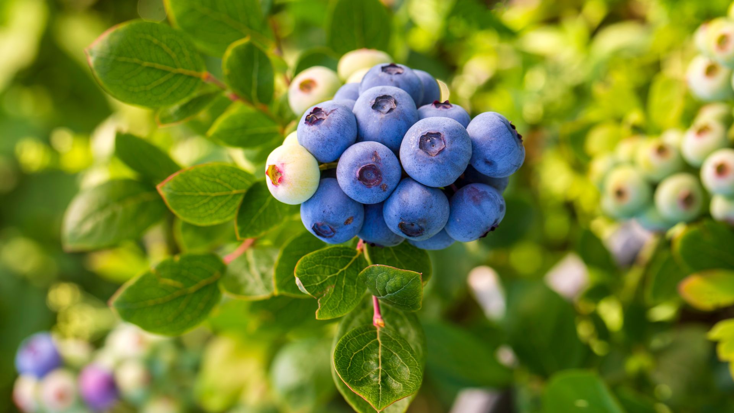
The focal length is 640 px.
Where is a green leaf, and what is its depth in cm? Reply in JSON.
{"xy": [145, 63], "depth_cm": 16.9}
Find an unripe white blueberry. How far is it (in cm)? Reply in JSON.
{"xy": [291, 174], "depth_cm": 13.6}
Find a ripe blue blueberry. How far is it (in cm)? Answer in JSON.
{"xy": [436, 151], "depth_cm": 13.2}
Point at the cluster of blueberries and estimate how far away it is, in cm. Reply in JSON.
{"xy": [395, 163], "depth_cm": 13.8}
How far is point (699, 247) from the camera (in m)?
0.210
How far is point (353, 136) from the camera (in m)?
0.142
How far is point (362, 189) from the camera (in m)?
0.135
